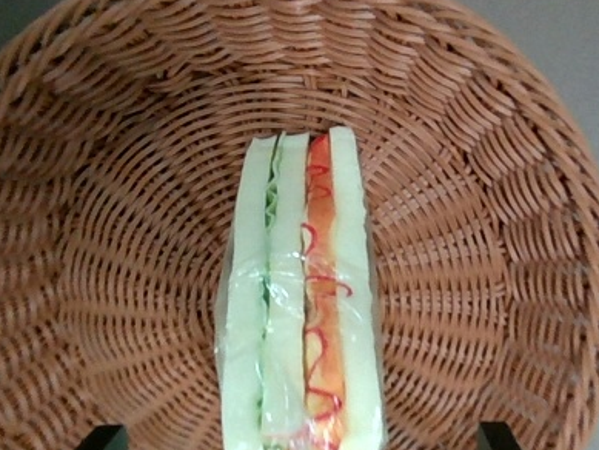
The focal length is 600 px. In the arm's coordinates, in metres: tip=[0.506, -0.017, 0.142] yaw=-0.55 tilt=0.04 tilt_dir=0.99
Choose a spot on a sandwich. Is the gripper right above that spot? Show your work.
Sandwich: at (299, 312)
Where the gripper would land: (340, 393)
Gap right in the image ~ -0.014 m
Gap up in the image ~ 0.021 m
Image right, in the arm's axes = (cos(yaw), sin(yaw)) = (cos(-0.55), sin(-0.55)) = (0.853, -0.523)
Image up, in the arm's axes = (-sin(yaw), cos(yaw)) = (0.523, 0.853)
Move = gap right * image right + gap up * image up = -0.014 * (0.853, -0.523) + 0.021 * (0.523, 0.853) = (-0.001, 0.025) m
Goal = tip + move = (0.506, -0.017) + (-0.001, 0.025) = (0.505, 0.008) m
Length of the move = sqrt((-0.001)**2 + 0.025**2) = 0.025 m
Lined up (within 0.02 m)? 0.025 >= 0.02, so no
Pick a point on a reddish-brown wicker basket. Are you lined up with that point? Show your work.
Reddish-brown wicker basket: at (499, 165)
Where the gripper would land: (340, 393)
Gap right in the image ~ 0.067 m
Gap up in the image ~ 0.068 m
Image right, in the arm's axes = (cos(yaw), sin(yaw)) = (cos(-0.55), sin(-0.55)) = (0.853, -0.523)
Image up, in the arm's axes = (-sin(yaw), cos(yaw)) = (0.523, 0.853)
Move = gap right * image right + gap up * image up = 0.067 * (0.853, -0.523) + 0.068 * (0.523, 0.853) = (0.093, 0.023) m
Goal = tip + move = (0.506, -0.017) + (0.093, 0.023) = (0.599, 0.006) m
Length of the move = sqrt(0.093**2 + 0.023**2) = 0.096 m
Lined up (within 0.02 m)? 0.096 >= 0.02, so no
